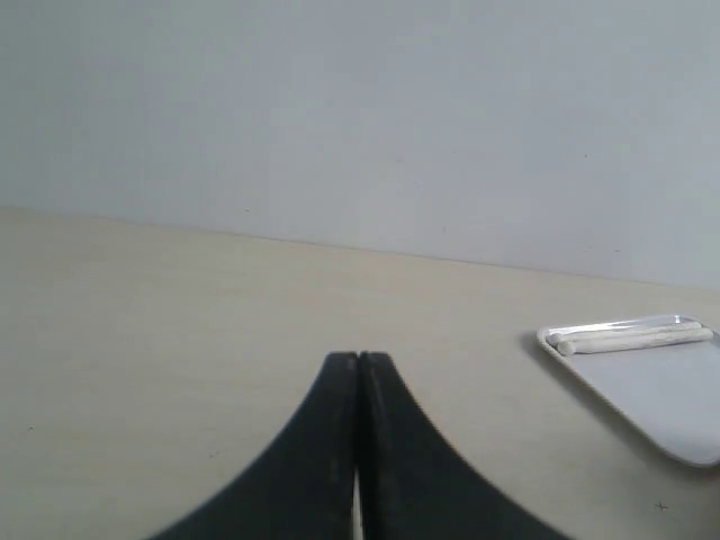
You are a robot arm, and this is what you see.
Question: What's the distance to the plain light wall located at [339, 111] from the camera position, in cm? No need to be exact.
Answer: 65 cm

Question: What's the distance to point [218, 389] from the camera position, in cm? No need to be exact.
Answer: 43 cm

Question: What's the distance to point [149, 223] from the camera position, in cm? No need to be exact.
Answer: 68 cm

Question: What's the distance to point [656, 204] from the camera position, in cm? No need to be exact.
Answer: 75 cm

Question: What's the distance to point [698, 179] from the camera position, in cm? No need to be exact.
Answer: 74 cm

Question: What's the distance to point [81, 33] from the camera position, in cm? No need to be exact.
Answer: 58 cm

